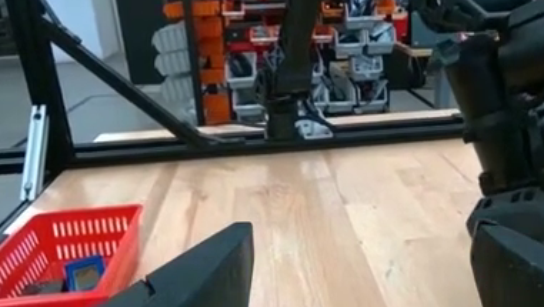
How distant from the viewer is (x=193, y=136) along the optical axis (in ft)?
2.534

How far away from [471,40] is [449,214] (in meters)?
0.244

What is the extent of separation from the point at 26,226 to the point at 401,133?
565 mm

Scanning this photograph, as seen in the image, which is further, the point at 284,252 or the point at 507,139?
the point at 284,252

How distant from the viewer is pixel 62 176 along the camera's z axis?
2.440ft

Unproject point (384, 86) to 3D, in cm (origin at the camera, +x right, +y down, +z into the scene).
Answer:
(59.7, -35.3, 239.6)

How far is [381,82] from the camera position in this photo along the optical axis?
2.392 meters

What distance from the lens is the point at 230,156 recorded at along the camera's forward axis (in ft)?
2.526

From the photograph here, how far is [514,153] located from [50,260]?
45.7 cm

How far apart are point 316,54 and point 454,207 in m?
1.972

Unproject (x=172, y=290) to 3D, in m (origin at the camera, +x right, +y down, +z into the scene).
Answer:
(-0.015, 0.021, 0.072)

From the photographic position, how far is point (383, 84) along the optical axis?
7.857ft

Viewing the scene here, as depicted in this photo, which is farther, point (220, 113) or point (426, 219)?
point (220, 113)

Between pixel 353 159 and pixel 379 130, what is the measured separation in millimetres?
105

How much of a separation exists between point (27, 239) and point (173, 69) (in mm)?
2412

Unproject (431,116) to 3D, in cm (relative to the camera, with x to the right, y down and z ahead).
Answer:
(30.8, -7.1, 86.4)

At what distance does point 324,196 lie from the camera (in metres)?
0.606

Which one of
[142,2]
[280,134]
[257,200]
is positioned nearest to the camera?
[257,200]

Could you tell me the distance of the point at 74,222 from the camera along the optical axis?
1.615 feet

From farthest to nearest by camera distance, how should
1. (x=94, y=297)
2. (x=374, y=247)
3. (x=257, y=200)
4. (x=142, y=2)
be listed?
1. (x=142, y=2)
2. (x=257, y=200)
3. (x=374, y=247)
4. (x=94, y=297)

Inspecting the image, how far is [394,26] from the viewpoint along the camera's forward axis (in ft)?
7.761

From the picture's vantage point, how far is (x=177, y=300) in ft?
0.225
